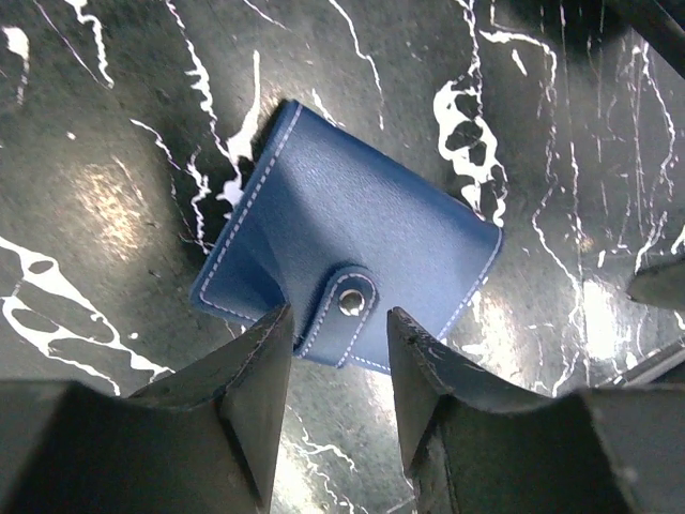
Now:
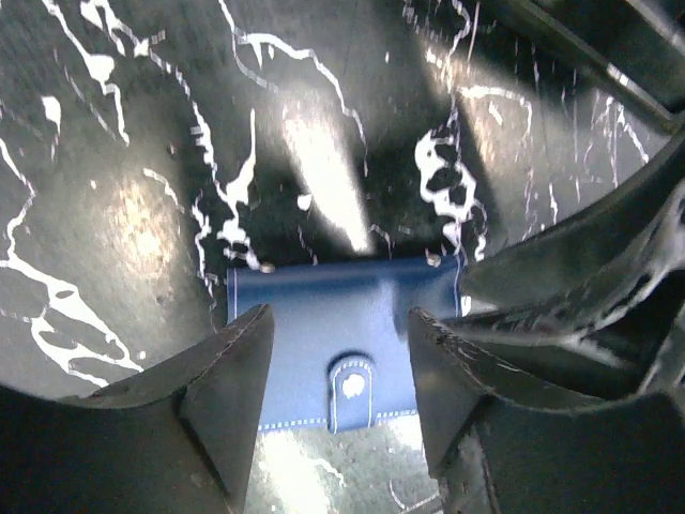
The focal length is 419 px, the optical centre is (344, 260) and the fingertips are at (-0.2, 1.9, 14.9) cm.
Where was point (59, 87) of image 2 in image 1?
[24, 12]
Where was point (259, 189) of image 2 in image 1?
[263, 143]
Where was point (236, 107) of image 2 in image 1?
[237, 46]
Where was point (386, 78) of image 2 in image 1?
[405, 18]
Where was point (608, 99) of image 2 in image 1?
[634, 48]
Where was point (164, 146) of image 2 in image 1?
[154, 90]
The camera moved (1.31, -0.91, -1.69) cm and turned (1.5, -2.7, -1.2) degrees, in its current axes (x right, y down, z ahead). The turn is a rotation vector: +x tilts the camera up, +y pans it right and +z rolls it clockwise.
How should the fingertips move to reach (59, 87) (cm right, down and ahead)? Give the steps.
In image 1: (24, 12)
Lens distortion: small
Corrected for the turn = (24, 12) rotated by (-1.5, 2.7, 1.2) degrees = (63, 28)
Shift in y = 28 - 87 = -59 px
Pixels from centre = 28 - 260 = -232 px
Depth = (focal length * move down - pixels from centre * move ahead) / shift = (419 * (-0.91) - (-232) * (-1.69)) / (-59) = (-381.29 - 392.08) / (-59) = -773.37 / (-59) = 13.1 cm
Right of the camera = (x - centre x) * depth / focal length = (59 - 344) * 13.1 / 419 = -8.9 cm
Down from the camera = (y - centre y) * depth / focal length = (87 - 260) * 13.1 / 419 = -5.4 cm
Offset = (right, down, depth) - fingertips = (-8.9, -5.4, 13.1) - (-0.2, 1.9, 14.9) = (-8.7, -7.3, -1.8) cm
Between the fingers? no
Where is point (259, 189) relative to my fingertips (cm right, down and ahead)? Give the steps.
In image 1: (263, 143)
Lens distortion: small
Corrected for the turn = (263, 143) rotated by (-1.5, 2.7, 1.2) degrees = (286, 154)
Shift in y = 154 - 189 = -35 px
Pixels from centre = 154 - 260 = -106 px
Depth = (focal length * move down - pixels from centre * move ahead) / shift = (419 * (-0.91) - (-106) * (-1.69)) / (-35) = (-381.29 - 179.14) / (-35) = -560.43 / (-35) = 16.0 cm
Right of the camera = (x - centre x) * depth / focal length = (259 - 344) * 16.0 / 419 = -3.2 cm
Down from the camera = (y - centre y) * depth / focal length = (189 - 260) * 16.0 / 419 = -2.7 cm
Offset = (right, down, depth) - fingertips = (-3.2, -2.7, 16.0) - (-0.2, 1.9, 14.9) = (-3.0, -4.6, 1.1) cm
Between the fingers? no
